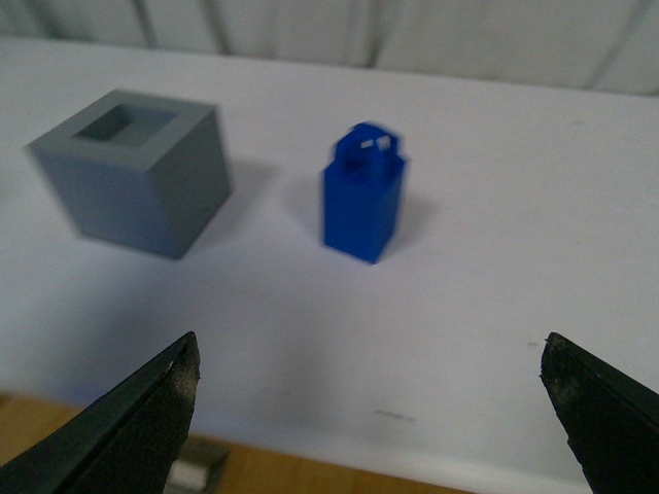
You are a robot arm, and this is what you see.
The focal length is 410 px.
Query: Identify whether the blue block near <362, 180> is left or right of the gripper in the image.
Result: right
Query: Still short of the blue block near <362, 180> after the jaws advance 8 centimetres straight ahead? True or false?
Result: true
